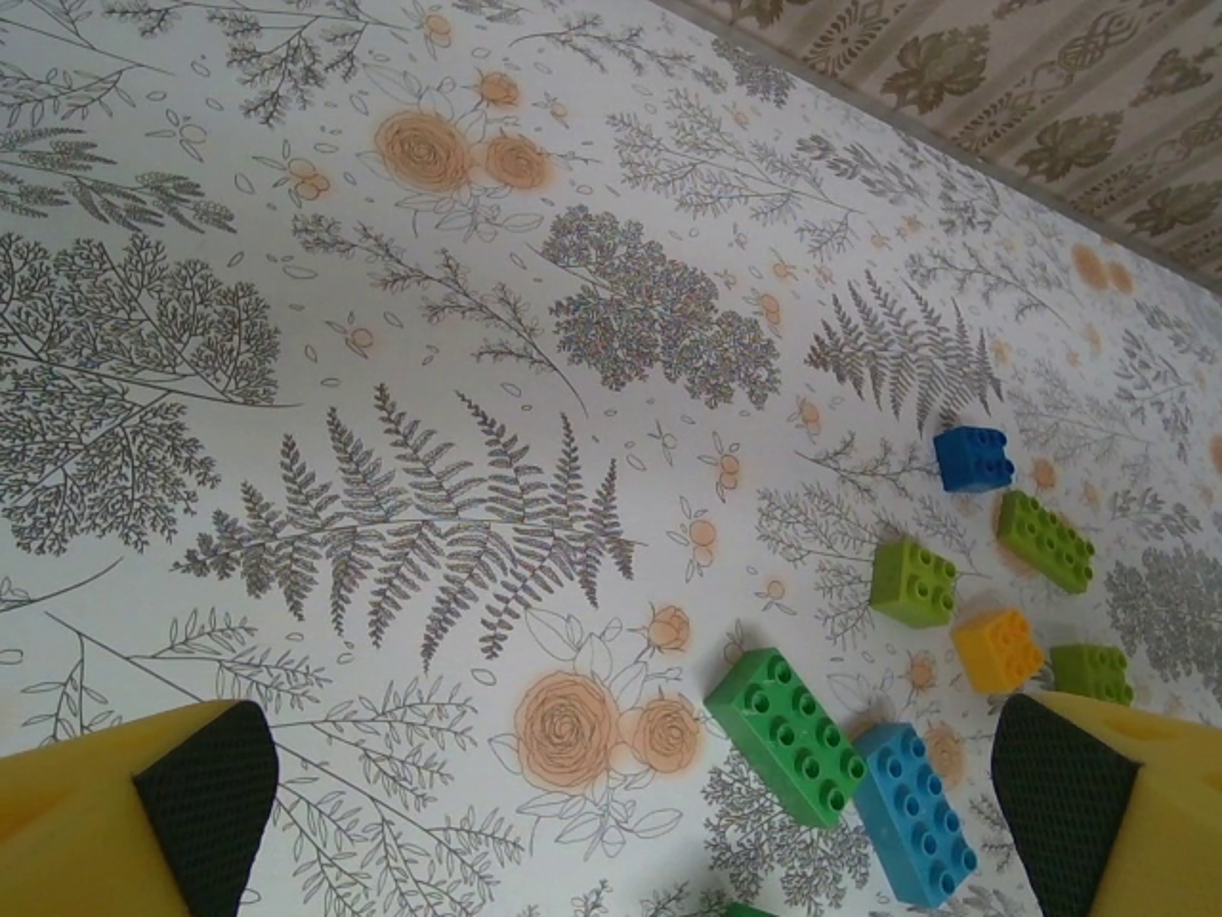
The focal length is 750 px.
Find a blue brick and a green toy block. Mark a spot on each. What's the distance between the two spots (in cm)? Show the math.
Blue brick: pixel (913, 830), depth: about 29.8 cm
Green toy block: pixel (770, 715), depth: about 28.2 cm
Gap across the image: about 8.1 cm
Depth gap = 29.8 - 28.2 = 1.6 cm
Distance = sqrt(gap across the image^2 + depth gap^2) = sqrt(8.1^2 + 1.6^2) = 8.3 cm
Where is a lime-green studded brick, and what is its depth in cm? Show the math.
Location: (913, 581)
Edge pixels: (911, 625), (915, 543)
Span in the image = sqrt((915 - 911)^2 + (625 - 543)^2) = 82 px
Actual span: about 3.9 cm
Depth = focal length * actual span / span in the image = 750 * 3.9 / 82 = 35.7 cm
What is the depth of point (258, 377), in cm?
25.1
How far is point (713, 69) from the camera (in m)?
0.418
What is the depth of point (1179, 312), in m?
0.603
